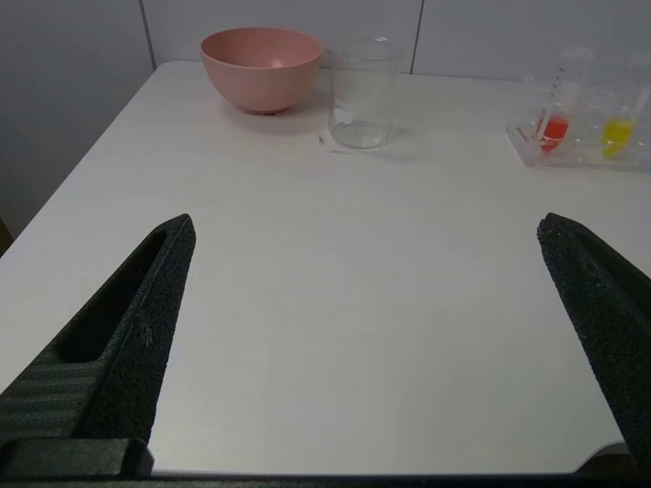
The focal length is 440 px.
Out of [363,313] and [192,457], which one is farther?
[363,313]

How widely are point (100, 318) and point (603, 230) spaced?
44.9 centimetres

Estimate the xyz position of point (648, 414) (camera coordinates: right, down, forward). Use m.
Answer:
(0.057, 0.030, 0.076)

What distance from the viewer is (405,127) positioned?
0.532 m

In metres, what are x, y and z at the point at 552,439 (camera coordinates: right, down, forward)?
(0.140, 0.120, 0.265)

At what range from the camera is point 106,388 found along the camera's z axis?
7.2 centimetres

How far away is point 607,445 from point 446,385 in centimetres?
9.9

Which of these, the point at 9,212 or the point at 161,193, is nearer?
the point at 161,193

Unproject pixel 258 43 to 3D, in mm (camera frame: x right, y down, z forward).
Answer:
(-89, -267, 580)

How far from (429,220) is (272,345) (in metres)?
0.193

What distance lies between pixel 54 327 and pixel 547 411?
13.46 inches

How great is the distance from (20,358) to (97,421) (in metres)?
0.287

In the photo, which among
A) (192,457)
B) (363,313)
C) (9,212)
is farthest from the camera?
(9,212)

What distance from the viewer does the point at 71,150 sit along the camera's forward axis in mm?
817

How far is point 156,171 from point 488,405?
37.4cm

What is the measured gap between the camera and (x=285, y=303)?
13.23 inches

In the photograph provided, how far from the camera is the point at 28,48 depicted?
26.72 inches

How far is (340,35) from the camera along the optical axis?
650 millimetres

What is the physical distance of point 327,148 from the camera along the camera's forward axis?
0.494m

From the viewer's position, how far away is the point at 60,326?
0.315 metres

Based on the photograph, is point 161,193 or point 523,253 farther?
point 161,193

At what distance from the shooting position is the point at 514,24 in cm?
62.6

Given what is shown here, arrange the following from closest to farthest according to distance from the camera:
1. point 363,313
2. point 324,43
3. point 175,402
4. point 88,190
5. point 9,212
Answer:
point 175,402
point 363,313
point 88,190
point 324,43
point 9,212
